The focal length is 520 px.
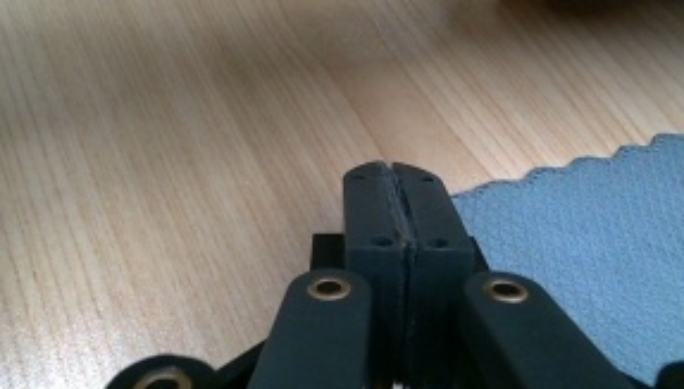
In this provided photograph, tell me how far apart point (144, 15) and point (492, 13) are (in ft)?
0.328

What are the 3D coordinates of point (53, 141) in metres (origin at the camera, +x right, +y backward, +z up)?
(-0.063, -0.113, 0.011)

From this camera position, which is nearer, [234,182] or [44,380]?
[44,380]

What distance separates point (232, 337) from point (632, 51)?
14.4cm

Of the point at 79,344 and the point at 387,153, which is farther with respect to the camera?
the point at 387,153

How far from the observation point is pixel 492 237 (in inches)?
4.10

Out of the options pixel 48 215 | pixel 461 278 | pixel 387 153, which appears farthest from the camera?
pixel 387 153

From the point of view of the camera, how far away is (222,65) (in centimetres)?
13.1

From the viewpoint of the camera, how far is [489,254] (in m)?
0.098

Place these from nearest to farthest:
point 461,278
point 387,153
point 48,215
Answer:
point 461,278 < point 48,215 < point 387,153

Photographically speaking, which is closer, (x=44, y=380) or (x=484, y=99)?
(x=44, y=380)

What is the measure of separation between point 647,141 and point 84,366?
5.70 inches

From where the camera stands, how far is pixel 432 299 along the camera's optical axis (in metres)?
0.078

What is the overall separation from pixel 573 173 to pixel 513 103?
0.079 feet

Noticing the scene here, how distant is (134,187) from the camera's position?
11.1cm

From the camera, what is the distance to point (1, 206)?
0.343 ft

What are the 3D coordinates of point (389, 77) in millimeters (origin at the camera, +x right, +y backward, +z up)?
(13, -137, 31)

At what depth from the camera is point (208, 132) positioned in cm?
12.0

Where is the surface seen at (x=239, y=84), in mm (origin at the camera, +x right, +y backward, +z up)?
(-25, -129, 27)

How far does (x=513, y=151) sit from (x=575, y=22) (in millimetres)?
59

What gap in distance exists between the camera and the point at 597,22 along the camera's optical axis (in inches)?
6.37

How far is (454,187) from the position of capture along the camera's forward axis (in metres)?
0.123

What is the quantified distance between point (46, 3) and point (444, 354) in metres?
0.128
